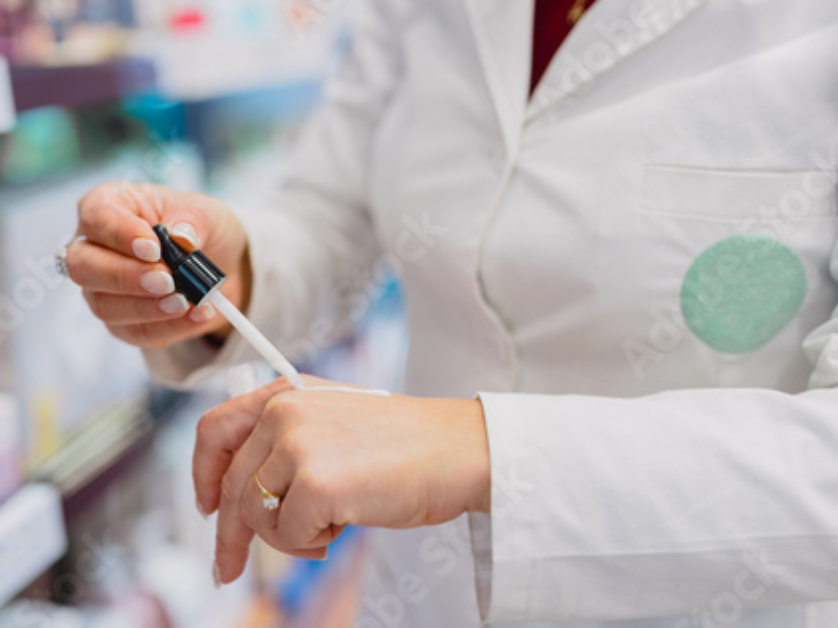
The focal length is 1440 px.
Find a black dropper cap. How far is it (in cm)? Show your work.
Pixel: (189, 268)
Edge pixels: (155, 226), (209, 292)
Size in the image = √((209 − 155)² + (292 − 226)²) = 85 px
True size ≈ 3.5 cm
Depth = focal length × true size ÷ size in the image = 1440 × 3.5 ÷ 85 = 59.3 cm
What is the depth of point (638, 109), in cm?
65.6
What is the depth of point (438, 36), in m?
0.755
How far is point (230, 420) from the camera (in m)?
0.586
